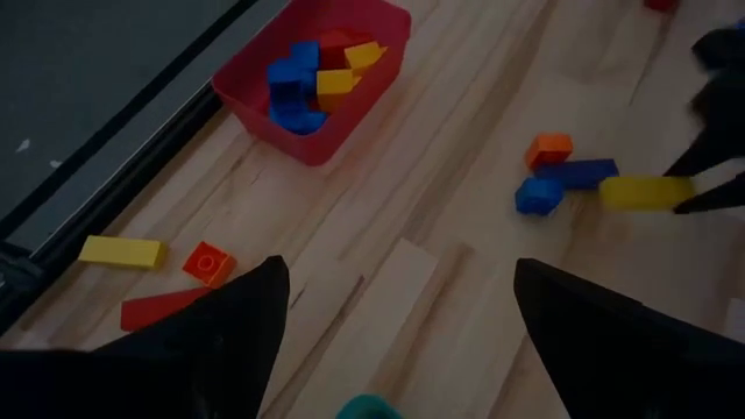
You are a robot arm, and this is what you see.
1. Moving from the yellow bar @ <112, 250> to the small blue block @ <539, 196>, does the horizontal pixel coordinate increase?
yes
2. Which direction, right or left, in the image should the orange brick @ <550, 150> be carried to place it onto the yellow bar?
left
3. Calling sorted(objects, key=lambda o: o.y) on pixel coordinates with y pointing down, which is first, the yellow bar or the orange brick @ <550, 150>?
the orange brick
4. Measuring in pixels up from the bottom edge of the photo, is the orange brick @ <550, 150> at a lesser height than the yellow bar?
no
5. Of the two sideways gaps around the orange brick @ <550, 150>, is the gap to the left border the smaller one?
no
